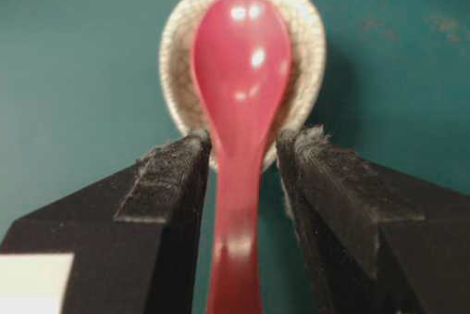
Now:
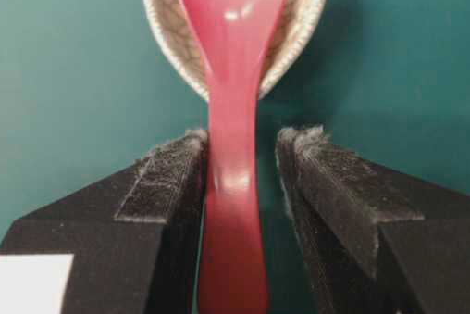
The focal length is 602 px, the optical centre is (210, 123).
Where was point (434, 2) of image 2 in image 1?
[424, 77]
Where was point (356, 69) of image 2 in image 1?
[353, 140]
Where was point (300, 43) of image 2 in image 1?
[299, 119]
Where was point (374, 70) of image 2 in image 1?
[369, 141]
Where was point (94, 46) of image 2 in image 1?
[118, 121]
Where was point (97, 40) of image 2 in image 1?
[121, 116]
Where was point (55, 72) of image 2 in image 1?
[84, 145]
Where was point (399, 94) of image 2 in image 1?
[392, 163]
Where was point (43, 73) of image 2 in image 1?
[73, 146]
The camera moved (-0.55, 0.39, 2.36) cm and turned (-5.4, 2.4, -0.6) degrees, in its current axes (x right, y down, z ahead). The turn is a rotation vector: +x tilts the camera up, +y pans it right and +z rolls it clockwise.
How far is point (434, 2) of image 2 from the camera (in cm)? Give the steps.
Match in image 1: (424, 77)
Lens distortion: small
Without the rotation = (424, 77) rotated by (5.4, -2.4, 0.6) degrees = (399, 23)
Disparity in x = 399 - 434 = -35 px
Pixels from centre = 399 - 210 = 189 px
Depth = (focal length * move right - pixels from centre * move ahead) / disparity = (602 * (-0.55) - 189 * 2.36) / (-35) = (-331.1 - 446.04) / (-35) = -777.14 / (-35) = 22.2 cm
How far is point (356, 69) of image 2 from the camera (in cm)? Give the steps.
Match in image 1: (353, 140)
Lens distortion: small
Without the rotation = (353, 140) rotated by (5.4, -2.4, 0.6) degrees = (327, 85)
Disparity in x = 327 - 356 = -29 px
Pixels from centre = 327 - 210 = 117 px
Depth = (focal length * move right - pixels from centre * move ahead) / disparity = (602 * (-0.55) - 117 * 2.36) / (-29) = (-331.1 - 276.12) / (-29) = -607.22 / (-29) = 20.9 cm
